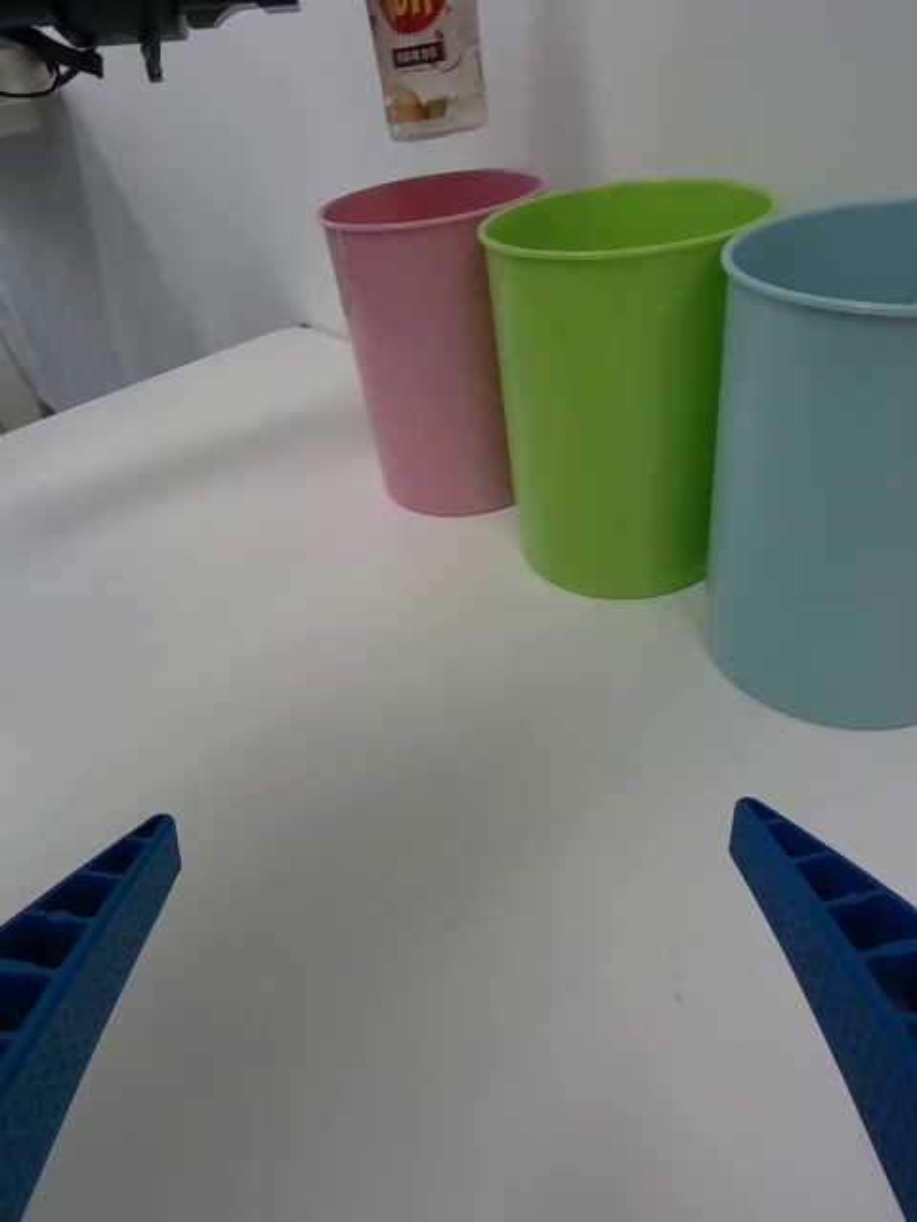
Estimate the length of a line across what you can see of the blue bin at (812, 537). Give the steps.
True size: about 25.4 cm
Edge pixels: (811, 212), (811, 720)
Apparent size = 720 - 212 = 508 px
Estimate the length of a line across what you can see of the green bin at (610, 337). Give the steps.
True size: about 26.7 cm
Edge pixels: (622, 183), (675, 588)
Apparent size = sqrt((675 - 622)^2 + (588 - 183)^2) = 408 px
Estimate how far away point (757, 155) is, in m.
0.467
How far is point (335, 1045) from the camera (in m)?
0.303
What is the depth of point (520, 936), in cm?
32.5
